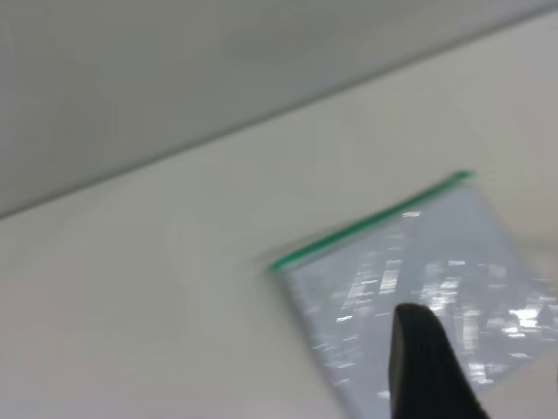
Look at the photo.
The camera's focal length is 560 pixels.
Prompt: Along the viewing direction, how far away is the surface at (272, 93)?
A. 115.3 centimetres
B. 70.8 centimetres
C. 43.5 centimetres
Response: B

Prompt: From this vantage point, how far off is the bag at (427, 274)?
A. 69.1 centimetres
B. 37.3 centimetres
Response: A

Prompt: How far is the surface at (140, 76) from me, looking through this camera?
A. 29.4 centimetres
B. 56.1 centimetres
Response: B

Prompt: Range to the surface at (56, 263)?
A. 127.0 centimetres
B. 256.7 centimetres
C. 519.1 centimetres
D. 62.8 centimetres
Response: D

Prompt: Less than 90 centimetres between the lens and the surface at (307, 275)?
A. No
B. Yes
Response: B

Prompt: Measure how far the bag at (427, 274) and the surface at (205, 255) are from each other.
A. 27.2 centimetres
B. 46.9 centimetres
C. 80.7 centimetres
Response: A

